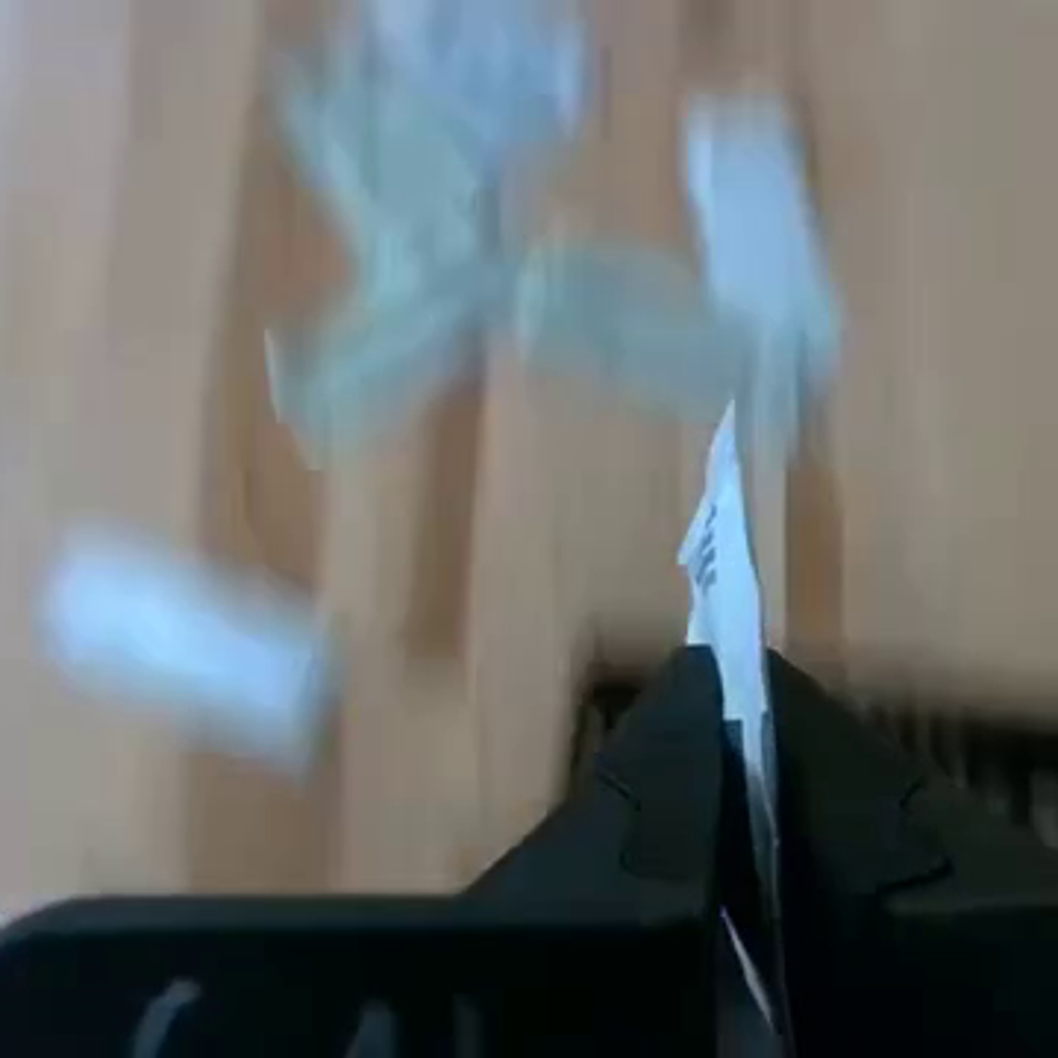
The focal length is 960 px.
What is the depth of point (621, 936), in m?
0.034
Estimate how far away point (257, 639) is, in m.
0.269
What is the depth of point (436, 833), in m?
0.255
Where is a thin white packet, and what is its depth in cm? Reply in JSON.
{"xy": [180, 636], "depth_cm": 27.0}
